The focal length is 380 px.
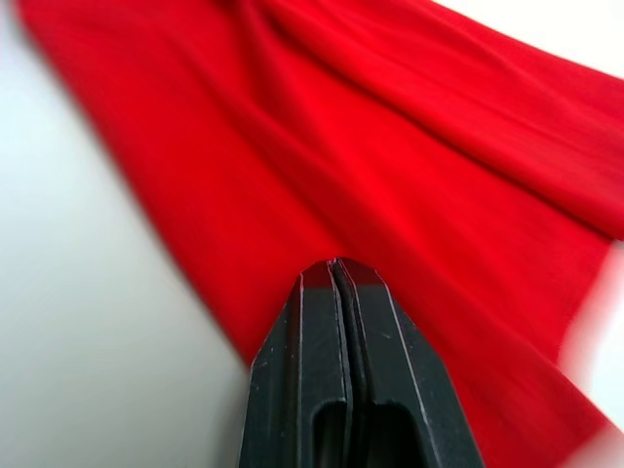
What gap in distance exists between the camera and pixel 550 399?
3.01 inches

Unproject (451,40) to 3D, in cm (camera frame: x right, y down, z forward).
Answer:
(6.6, -9.1, 17.9)

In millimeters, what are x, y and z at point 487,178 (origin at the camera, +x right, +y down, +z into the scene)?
(58, -17, 125)

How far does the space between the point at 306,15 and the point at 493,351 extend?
14.7cm

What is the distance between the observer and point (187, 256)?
0.096 m

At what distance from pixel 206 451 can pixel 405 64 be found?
0.160 metres

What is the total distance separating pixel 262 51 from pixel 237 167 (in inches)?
2.38

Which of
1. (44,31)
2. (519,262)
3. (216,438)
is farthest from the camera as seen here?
(44,31)

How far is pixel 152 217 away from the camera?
0.103m

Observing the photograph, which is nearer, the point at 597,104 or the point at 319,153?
the point at 319,153

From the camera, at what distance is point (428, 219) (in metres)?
0.110

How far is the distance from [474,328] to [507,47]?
0.527ft

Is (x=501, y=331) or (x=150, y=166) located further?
(x=150, y=166)

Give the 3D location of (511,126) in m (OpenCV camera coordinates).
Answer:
(0.077, -0.041, 0.147)

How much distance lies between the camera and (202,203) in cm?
10.6

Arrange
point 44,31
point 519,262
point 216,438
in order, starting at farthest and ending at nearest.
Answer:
point 44,31 → point 519,262 → point 216,438

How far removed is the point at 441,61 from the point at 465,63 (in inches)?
0.46

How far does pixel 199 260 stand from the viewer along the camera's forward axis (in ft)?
0.315

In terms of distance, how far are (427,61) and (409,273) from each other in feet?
0.386

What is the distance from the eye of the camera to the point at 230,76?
0.142 metres

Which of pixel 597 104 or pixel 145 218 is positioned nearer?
pixel 145 218

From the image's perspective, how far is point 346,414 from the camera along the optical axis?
56 millimetres

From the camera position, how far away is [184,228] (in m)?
0.101
